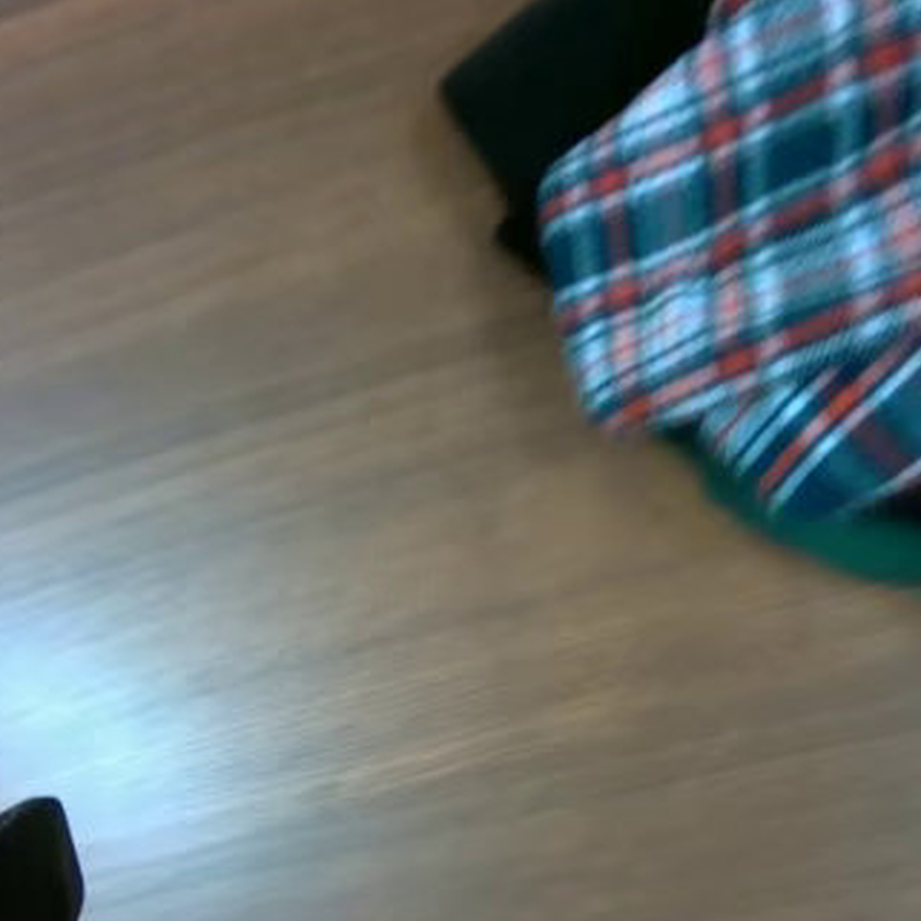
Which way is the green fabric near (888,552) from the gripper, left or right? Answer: right
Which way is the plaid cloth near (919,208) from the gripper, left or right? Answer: right
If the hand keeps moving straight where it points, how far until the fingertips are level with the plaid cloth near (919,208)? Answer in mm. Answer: 179
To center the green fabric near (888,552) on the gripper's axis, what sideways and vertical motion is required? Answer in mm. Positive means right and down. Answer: 112, 70
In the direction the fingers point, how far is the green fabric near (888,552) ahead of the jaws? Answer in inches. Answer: 8.0
